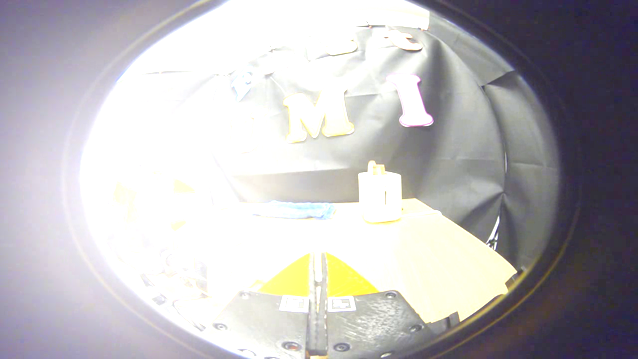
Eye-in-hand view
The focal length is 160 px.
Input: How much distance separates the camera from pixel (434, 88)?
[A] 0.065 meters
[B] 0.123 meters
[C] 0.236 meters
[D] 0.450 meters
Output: D
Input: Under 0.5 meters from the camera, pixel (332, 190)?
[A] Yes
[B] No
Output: B
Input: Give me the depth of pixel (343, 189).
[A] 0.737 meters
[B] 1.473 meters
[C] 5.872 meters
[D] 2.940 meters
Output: A
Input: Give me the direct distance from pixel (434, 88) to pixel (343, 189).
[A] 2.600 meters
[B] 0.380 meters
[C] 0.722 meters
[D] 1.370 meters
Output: C
